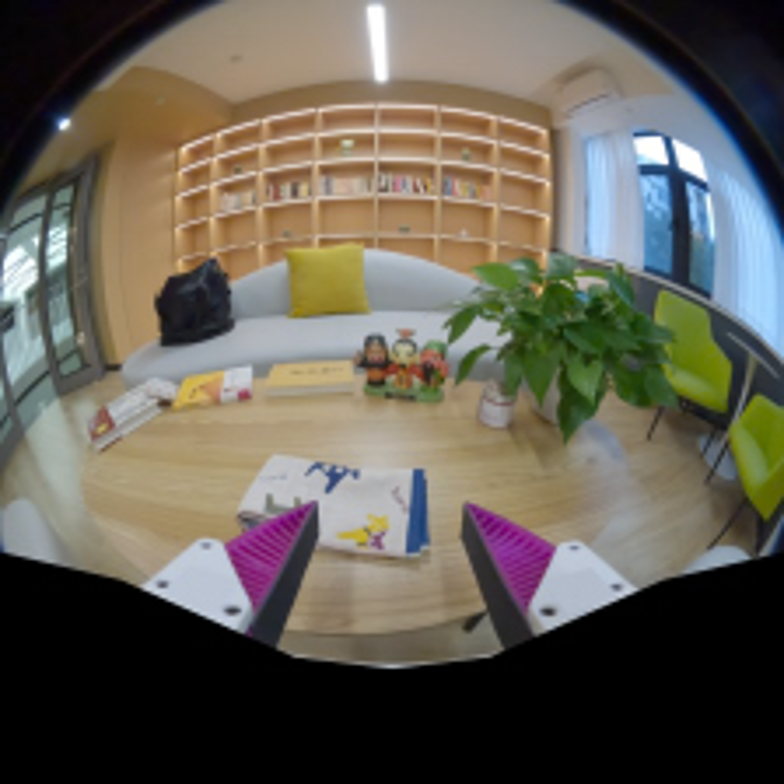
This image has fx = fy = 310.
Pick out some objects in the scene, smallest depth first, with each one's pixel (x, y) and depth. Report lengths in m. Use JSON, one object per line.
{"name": "colorful cartoon figurine", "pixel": [369, 537], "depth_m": 0.345}
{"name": "stack of magazines", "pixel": [376, 512], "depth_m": 0.380}
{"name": "green potted plant", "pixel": [568, 327], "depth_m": 0.401}
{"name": "white jar", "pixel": [495, 407], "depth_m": 0.555}
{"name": "colorful cartoon figurine", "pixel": [432, 358], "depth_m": 0.629}
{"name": "colorful cartoon figurine", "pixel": [404, 351], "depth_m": 0.635}
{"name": "colorful cartoon figurine", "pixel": [372, 358], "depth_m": 0.647}
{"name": "yellow book", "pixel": [215, 386], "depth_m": 0.650}
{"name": "yellow book", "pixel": [320, 376], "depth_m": 0.693}
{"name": "black bag", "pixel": [194, 306], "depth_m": 1.058}
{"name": "yellow pillow", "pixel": [323, 281], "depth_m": 1.422}
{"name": "gray sofa", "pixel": [407, 292], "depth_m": 1.568}
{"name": "wooden bookshelf", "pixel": [460, 190], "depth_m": 2.476}

